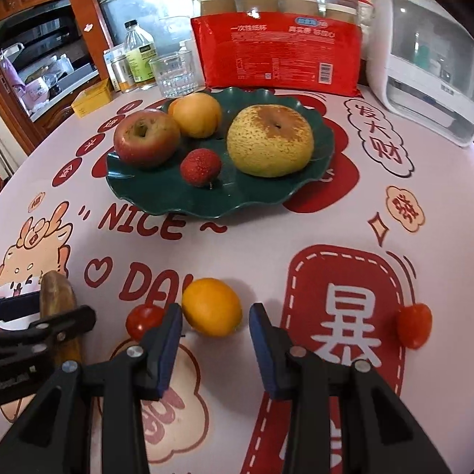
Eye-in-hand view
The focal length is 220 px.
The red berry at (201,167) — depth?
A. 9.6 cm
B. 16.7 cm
B. 16.7 cm
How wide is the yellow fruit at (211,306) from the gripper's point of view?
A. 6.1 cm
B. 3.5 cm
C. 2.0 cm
B. 3.5 cm
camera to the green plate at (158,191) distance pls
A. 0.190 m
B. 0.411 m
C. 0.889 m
A. 0.190 m
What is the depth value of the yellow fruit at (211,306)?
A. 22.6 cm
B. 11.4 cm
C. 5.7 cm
B. 11.4 cm
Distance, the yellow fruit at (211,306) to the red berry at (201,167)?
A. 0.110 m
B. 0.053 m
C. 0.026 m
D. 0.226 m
A. 0.110 m
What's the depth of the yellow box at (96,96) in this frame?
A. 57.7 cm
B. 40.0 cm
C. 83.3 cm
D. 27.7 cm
B. 40.0 cm
